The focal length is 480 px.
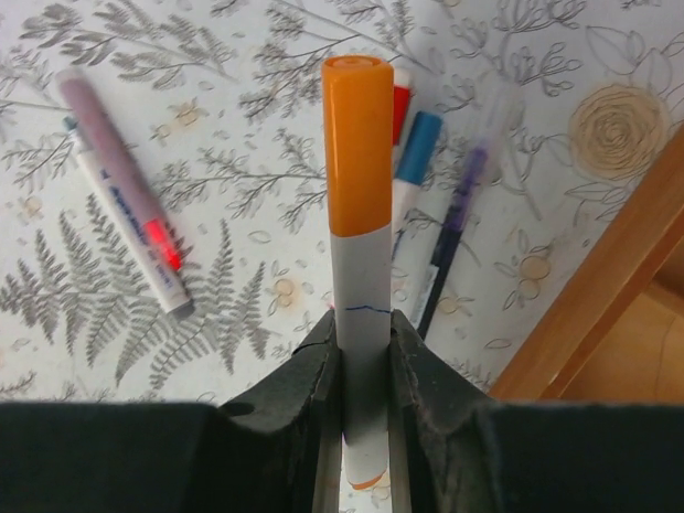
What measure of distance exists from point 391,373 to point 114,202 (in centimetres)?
18.4

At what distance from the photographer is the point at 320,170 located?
221 millimetres

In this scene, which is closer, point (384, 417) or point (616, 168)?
point (384, 417)

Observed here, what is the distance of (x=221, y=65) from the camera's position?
0.223 metres

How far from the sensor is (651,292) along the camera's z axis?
0.183 m

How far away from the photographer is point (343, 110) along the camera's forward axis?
7.9 cm

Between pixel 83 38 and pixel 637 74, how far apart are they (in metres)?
0.251

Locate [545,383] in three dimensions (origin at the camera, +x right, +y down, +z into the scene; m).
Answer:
(0.075, 0.047, 0.171)

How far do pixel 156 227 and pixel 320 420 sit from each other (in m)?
0.189

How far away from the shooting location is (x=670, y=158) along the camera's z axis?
7.12 inches

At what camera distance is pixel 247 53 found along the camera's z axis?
219 millimetres

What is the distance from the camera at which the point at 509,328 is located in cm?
21.5

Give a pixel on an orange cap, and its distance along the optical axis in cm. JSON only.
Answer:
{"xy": [357, 146], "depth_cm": 8.2}

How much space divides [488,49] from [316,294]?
0.133 metres

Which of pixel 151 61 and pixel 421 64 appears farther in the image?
pixel 151 61

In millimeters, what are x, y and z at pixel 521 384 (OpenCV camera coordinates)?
(74, 52, 191)

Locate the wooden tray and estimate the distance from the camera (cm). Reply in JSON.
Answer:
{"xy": [669, 179], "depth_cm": 17.0}

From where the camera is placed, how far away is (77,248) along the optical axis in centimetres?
25.3

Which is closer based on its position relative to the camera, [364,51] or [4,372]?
[364,51]

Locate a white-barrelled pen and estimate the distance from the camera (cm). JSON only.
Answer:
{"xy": [360, 273], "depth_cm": 9.6}
